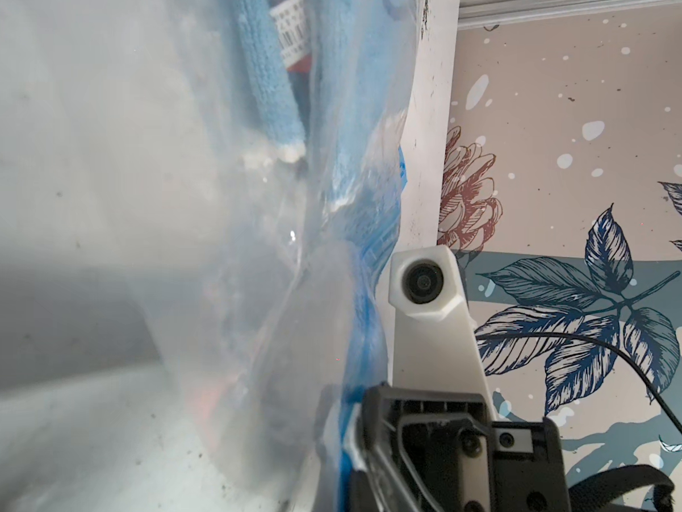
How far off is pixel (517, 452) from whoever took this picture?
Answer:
About 15.0 cm.
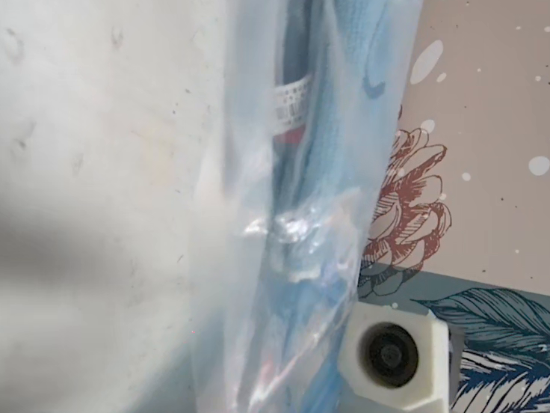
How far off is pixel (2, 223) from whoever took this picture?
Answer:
About 7.0 cm.
